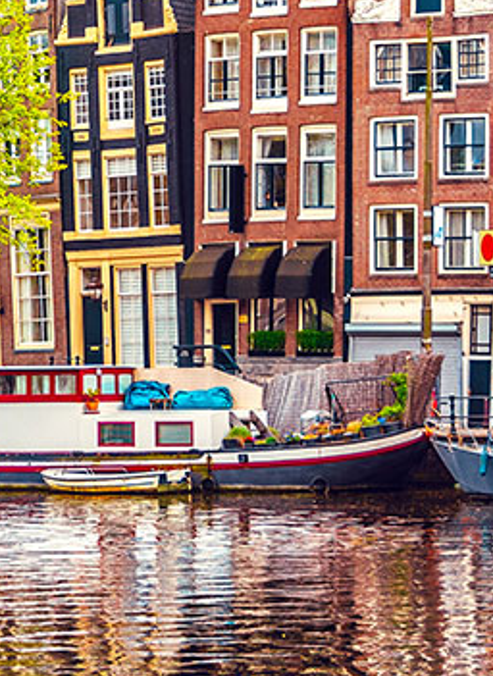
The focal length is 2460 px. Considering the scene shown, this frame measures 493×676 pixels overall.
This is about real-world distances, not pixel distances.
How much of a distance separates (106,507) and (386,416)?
830 cm

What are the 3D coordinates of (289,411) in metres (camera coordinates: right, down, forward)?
(1.30, 2.21, 74.80)

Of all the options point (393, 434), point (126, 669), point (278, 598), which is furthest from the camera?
point (393, 434)

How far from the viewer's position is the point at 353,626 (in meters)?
42.7

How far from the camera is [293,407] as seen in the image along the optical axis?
2940 inches

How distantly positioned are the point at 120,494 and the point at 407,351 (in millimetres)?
13019

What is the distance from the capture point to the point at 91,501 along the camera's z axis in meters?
70.4

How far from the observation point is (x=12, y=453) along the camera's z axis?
2919 inches

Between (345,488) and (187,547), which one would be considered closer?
(187,547)

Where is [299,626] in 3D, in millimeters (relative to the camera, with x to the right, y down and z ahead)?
(900, 4950, 42658)

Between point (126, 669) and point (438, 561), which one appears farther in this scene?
point (438, 561)

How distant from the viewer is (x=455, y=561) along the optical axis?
53.0 m

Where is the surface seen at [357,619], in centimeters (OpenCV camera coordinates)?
(193, 492, 4359)

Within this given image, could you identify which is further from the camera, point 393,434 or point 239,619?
point 393,434

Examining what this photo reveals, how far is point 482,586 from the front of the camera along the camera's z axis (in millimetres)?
48477

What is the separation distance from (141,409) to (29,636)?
32677mm

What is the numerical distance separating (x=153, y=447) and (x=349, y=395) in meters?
6.05

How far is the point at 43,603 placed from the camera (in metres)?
46.3

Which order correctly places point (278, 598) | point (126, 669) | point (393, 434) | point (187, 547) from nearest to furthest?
point (126, 669)
point (278, 598)
point (187, 547)
point (393, 434)

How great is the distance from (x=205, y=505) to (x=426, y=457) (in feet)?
20.7

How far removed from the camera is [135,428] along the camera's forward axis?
240 ft

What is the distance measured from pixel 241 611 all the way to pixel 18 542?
587 inches

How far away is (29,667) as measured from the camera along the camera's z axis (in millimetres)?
38158
